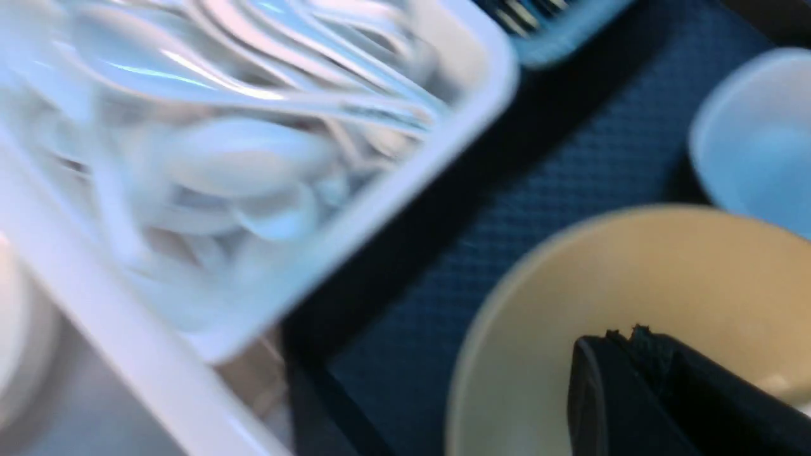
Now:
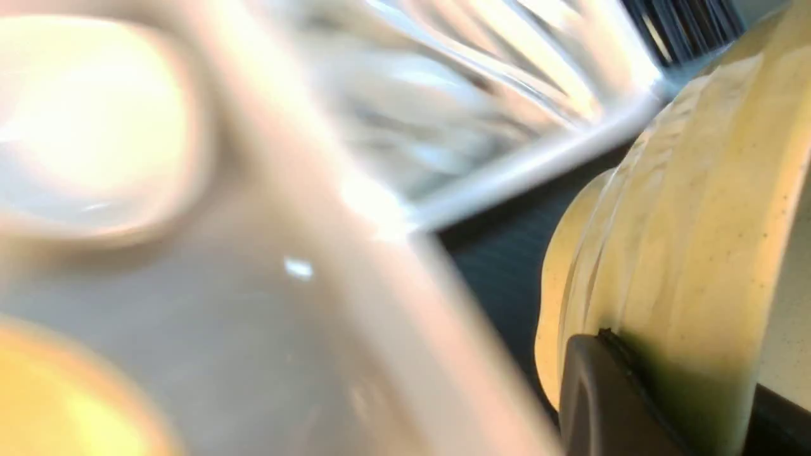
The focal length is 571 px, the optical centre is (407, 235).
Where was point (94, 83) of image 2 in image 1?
out of view
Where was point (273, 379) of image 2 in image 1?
out of view
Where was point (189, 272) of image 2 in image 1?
[56, 436]
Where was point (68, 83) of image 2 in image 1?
out of view
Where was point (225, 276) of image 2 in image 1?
[95, 428]
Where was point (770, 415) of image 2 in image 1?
on the gripper
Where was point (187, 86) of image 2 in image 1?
out of view
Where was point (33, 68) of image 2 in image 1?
out of view
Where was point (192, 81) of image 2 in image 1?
out of view
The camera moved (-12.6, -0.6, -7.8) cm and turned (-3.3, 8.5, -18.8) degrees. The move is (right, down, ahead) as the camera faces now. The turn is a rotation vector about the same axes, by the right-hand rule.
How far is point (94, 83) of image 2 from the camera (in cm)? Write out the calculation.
Match in image 1: out of view, so can't triangulate
Estimated depth ~ 33.9 cm
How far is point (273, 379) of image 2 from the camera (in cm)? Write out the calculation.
Match in image 1: out of view, so can't triangulate
Estimated depth ~ 36.9 cm
